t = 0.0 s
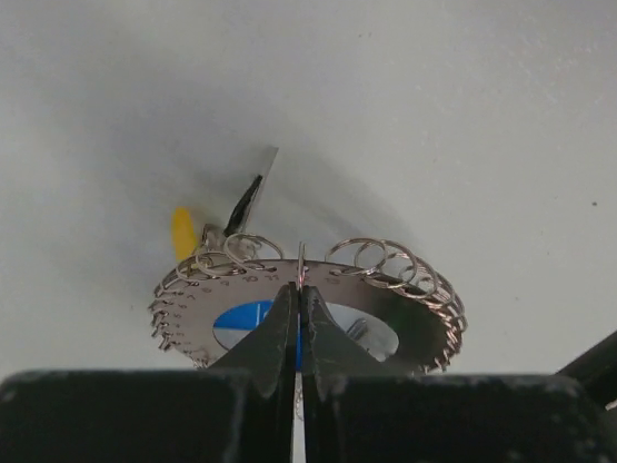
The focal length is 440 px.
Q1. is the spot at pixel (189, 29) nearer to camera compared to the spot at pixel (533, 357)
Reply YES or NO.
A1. YES.

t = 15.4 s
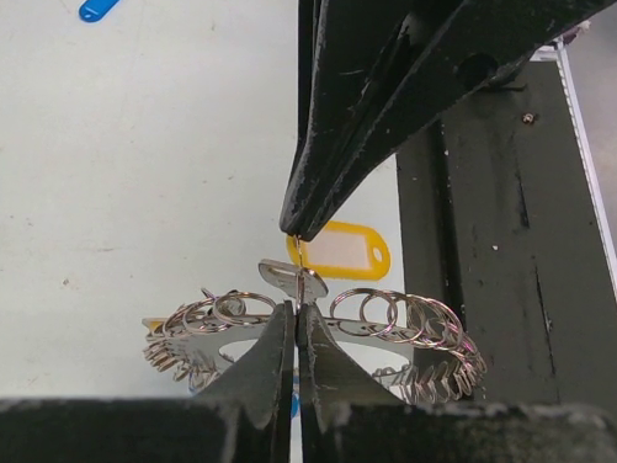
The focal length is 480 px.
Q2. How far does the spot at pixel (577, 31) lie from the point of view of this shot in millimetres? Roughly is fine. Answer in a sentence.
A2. The spot at pixel (577, 31) appears at a camera distance of 474mm.

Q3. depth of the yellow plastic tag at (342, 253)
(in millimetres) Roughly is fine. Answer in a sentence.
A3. Seen from the camera, the yellow plastic tag at (342, 253) lies at a depth of 182mm.

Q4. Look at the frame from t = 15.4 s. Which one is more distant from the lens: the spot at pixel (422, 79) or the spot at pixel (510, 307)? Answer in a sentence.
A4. Comparing how far the spot at pixel (422, 79) and the spot at pixel (510, 307) are from the camera, the farther is the spot at pixel (510, 307).

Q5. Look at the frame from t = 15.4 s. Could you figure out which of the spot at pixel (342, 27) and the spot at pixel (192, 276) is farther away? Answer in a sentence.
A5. Comparing how far the spot at pixel (342, 27) and the spot at pixel (192, 276) are from the camera, the farther is the spot at pixel (192, 276).

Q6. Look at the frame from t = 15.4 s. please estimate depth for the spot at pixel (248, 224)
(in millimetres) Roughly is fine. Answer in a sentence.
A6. The range from the camera to the spot at pixel (248, 224) is 369mm.

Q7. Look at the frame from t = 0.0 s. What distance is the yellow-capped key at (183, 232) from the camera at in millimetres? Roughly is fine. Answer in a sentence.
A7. The distance from the camera to the yellow-capped key at (183, 232) is 221mm.

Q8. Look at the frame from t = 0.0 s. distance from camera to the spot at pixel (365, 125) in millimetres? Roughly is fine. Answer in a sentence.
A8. The camera is separated from the spot at pixel (365, 125) by 206mm.

